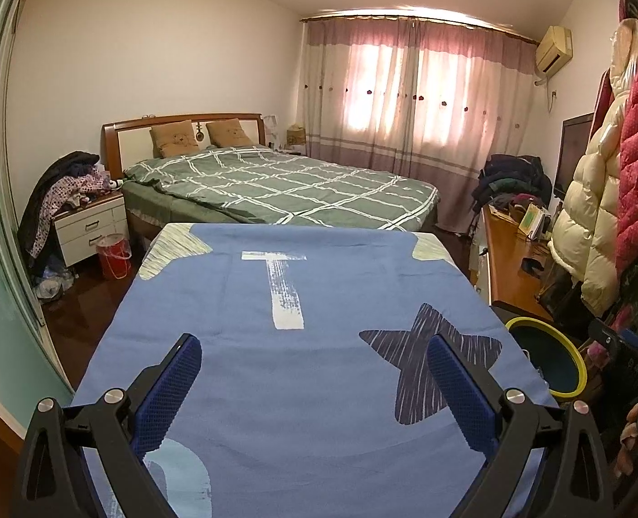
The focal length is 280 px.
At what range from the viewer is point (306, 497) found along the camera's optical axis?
0.169 metres

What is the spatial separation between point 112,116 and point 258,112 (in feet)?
6.025

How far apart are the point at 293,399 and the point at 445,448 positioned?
0.557ft

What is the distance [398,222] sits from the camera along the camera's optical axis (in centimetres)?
132.5

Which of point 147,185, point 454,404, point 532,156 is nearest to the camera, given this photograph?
point 454,404

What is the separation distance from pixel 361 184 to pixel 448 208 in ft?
4.903

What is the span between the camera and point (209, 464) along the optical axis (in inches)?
7.17

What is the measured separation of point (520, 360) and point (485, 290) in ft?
2.369

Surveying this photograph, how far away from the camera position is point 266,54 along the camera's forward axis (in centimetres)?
277.1

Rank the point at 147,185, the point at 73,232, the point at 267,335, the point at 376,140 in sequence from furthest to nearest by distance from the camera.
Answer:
the point at 376,140 > the point at 147,185 > the point at 73,232 > the point at 267,335

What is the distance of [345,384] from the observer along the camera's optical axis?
0.287m

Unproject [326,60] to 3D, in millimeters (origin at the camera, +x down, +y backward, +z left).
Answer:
(-2644, -3044, -126)

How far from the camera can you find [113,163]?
173.3cm

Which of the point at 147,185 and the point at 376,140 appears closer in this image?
the point at 147,185

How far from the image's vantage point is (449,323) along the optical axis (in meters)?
0.392

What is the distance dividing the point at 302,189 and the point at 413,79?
226.5cm

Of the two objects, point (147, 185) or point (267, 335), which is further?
point (147, 185)

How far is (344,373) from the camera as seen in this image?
301 mm

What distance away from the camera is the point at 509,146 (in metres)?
2.464

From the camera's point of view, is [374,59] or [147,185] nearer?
[147,185]

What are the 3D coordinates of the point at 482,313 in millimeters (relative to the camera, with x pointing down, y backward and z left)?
(94, -426, -289)

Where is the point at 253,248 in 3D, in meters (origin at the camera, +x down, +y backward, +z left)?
(-0.020, -0.535, 0.127)

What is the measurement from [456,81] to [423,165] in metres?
1.145
